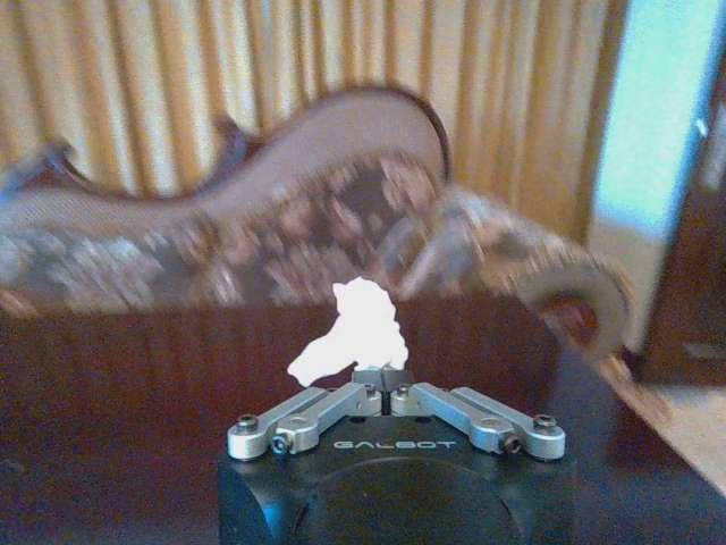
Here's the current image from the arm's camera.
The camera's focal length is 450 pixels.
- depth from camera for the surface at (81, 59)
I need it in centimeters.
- 185.0cm.
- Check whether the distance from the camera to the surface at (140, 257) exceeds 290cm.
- No.
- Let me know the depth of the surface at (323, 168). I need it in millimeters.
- 1398mm.
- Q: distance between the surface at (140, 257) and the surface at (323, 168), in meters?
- 0.645m.
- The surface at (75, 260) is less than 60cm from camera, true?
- No.
